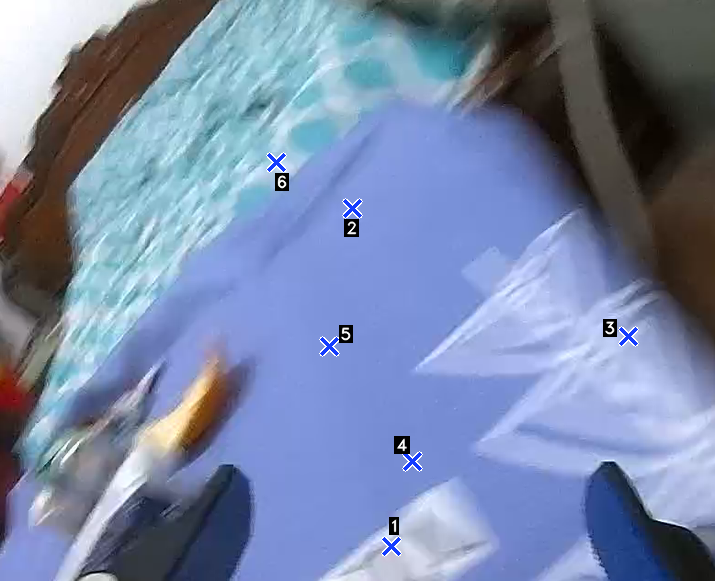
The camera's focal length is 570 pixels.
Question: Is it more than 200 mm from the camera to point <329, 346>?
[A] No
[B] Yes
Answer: [B] Yes

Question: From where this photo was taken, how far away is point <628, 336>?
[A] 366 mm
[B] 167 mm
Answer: [B] 167 mm

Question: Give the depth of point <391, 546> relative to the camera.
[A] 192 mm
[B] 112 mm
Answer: [A] 192 mm

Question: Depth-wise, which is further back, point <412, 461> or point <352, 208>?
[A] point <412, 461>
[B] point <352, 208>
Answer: [B] point <352, 208>

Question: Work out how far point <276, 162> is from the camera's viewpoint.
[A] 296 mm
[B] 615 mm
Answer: [B] 615 mm

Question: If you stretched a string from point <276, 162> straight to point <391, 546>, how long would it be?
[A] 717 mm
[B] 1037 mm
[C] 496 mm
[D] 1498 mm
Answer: [C] 496 mm

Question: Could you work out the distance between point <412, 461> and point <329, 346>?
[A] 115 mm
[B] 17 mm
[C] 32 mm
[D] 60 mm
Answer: [A] 115 mm

